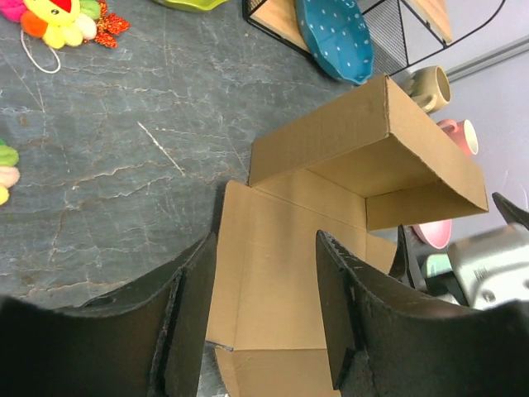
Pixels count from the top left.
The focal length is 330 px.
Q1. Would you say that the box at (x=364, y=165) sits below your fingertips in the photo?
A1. no

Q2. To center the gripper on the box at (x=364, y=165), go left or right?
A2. right

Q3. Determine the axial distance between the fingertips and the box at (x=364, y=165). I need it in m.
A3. approximately 0.231m

